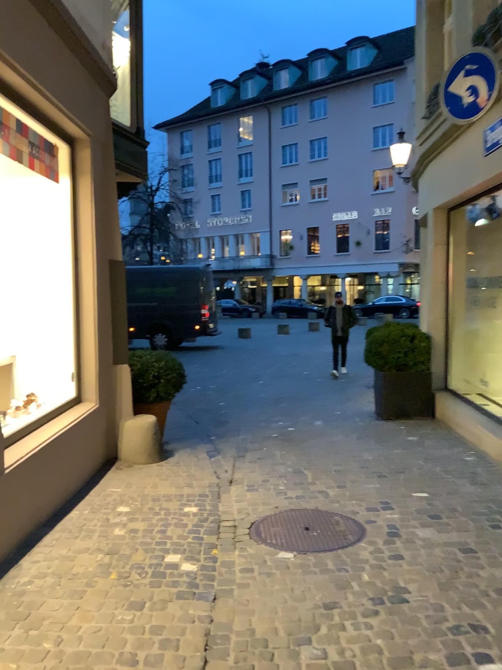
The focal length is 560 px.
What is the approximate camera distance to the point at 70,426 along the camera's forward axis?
4141 millimetres

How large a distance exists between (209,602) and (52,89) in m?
3.36

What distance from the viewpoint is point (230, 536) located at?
3.43 meters

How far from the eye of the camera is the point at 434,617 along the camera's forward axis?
2.44m

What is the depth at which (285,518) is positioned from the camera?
3711 mm

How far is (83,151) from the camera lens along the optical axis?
4.82 m

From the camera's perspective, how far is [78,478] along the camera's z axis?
432 cm

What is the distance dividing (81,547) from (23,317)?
224 centimetres

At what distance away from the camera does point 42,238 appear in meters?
4.92

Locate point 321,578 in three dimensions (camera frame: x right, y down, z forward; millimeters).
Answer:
(366, 1279, 2844)

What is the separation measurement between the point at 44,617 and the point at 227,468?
2492mm

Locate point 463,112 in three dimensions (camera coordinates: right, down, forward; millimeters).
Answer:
(1653, -1669, 4324)

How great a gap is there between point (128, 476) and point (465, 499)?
8.62ft

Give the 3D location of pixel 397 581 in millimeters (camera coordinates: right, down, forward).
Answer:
(734, 1260, 2773)

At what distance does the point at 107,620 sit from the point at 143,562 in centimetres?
57

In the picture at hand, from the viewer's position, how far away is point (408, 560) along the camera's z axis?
2996 mm

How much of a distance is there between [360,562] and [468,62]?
12.0ft

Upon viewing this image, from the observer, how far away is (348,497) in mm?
4074
